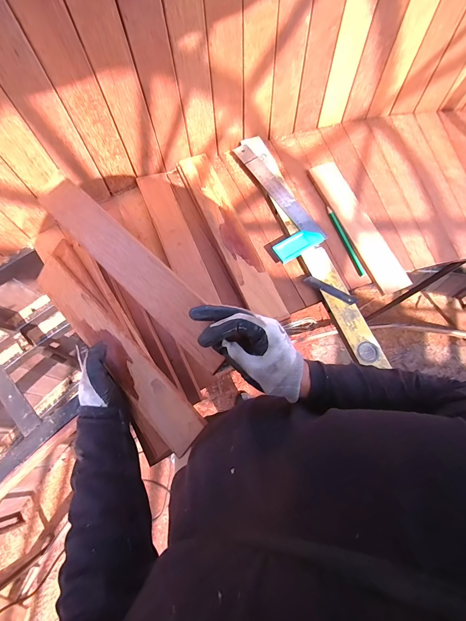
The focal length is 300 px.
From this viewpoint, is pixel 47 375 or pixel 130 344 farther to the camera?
pixel 47 375

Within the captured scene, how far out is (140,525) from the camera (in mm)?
364

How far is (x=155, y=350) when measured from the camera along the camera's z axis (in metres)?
0.50

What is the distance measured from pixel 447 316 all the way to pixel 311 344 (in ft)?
2.43

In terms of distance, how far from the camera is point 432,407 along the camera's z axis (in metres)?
0.31

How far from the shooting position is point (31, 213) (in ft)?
1.94

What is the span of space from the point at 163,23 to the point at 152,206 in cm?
28.8

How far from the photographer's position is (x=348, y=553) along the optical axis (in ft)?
0.54

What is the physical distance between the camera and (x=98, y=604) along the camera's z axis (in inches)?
11.23

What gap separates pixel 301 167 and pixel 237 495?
67.6 cm

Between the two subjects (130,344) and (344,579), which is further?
(130,344)

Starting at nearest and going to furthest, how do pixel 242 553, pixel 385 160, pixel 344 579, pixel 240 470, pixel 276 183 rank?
pixel 344 579 < pixel 242 553 < pixel 240 470 < pixel 276 183 < pixel 385 160

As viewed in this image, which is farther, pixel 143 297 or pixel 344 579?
pixel 143 297

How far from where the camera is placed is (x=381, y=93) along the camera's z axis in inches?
27.74

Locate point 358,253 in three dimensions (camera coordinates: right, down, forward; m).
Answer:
(0.254, -0.115, 0.601)

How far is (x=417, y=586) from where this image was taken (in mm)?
143

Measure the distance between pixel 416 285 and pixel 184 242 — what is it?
3.828 ft

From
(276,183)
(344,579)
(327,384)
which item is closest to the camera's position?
(344,579)

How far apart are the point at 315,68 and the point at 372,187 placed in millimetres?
273

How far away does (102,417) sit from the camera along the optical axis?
1.298ft

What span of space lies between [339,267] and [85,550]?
583 mm

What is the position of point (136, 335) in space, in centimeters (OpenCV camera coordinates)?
(-16.5, 4.2, 50.1)

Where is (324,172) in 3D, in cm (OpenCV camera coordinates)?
(20.6, -31.3, 66.9)
